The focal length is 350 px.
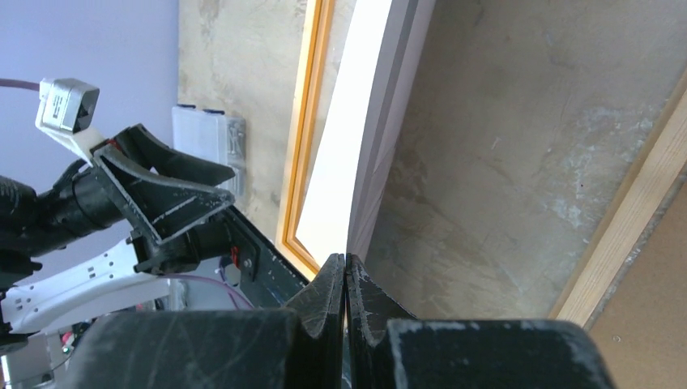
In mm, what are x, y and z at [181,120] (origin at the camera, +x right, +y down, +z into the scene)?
(-289, -136, 601)

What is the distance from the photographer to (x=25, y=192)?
1.029 ft

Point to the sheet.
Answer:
(340, 169)

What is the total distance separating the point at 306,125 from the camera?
40.9cm

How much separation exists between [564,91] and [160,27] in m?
0.718

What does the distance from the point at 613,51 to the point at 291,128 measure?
0.310 metres

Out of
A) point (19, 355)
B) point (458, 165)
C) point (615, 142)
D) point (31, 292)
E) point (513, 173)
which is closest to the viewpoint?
point (615, 142)

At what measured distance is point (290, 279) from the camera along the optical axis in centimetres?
50.5

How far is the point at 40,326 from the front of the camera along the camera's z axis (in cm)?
50.8

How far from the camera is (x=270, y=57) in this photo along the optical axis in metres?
0.458

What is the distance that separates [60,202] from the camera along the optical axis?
0.337m

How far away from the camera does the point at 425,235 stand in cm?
31.7

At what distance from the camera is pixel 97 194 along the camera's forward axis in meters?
0.335

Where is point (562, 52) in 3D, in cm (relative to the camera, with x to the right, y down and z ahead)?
(13.3, -9.2, 21.8)

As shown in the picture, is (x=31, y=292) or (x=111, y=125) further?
(x=111, y=125)

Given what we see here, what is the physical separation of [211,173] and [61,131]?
15.1 cm

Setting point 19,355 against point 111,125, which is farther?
point 19,355

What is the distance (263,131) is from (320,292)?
0.434 m
